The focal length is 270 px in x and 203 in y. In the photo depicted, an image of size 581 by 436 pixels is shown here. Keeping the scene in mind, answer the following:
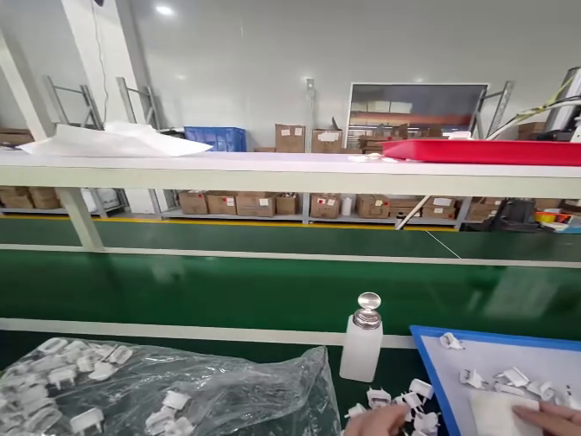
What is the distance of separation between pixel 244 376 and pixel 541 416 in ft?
1.145

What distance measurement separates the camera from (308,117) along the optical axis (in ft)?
9.544

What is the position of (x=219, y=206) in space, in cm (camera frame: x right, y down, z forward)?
(-89.2, -18.6, 352.5)

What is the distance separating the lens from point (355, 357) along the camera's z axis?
1.328 feet

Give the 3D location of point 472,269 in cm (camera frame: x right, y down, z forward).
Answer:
(99.0, 37.5, 139.1)

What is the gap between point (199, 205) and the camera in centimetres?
357.9

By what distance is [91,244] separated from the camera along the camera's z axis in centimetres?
99.8

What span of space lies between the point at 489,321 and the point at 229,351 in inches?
57.22

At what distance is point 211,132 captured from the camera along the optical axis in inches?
116.62

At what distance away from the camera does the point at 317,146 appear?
2967 mm

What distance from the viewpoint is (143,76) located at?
10.536 feet

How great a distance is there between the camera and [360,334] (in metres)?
0.388

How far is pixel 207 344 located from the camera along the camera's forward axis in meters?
0.566

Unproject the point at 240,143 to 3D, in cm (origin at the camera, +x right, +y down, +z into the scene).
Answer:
(-54.6, -108.2, 317.1)
